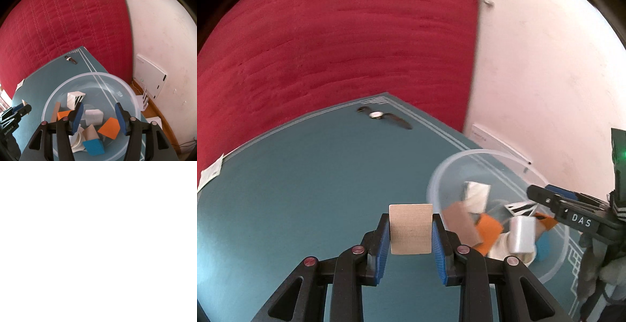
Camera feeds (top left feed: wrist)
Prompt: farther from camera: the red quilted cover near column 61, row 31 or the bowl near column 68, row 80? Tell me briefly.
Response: The red quilted cover.

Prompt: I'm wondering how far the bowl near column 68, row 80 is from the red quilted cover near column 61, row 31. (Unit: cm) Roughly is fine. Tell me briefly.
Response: Straight line: 47 cm.

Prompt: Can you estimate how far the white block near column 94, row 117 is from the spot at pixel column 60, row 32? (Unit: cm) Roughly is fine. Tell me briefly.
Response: That's roughly 60 cm.

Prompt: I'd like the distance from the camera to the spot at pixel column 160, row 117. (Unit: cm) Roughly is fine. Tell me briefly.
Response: About 61 cm.

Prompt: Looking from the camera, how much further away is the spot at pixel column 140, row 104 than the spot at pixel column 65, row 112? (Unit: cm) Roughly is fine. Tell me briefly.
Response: About 65 cm further away.

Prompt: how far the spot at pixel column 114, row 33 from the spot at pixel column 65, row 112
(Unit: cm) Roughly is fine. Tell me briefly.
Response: Close to 68 cm.

